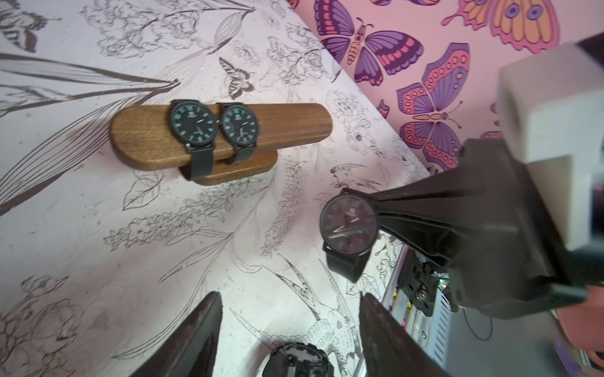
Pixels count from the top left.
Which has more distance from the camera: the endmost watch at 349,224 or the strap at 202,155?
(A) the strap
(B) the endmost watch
(A) the strap
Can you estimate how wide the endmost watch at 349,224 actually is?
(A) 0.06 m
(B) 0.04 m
(B) 0.04 m
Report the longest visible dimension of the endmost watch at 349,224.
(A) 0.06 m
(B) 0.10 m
(A) 0.06 m
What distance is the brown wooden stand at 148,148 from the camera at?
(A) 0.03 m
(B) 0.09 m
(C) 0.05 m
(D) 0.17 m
(D) 0.17 m
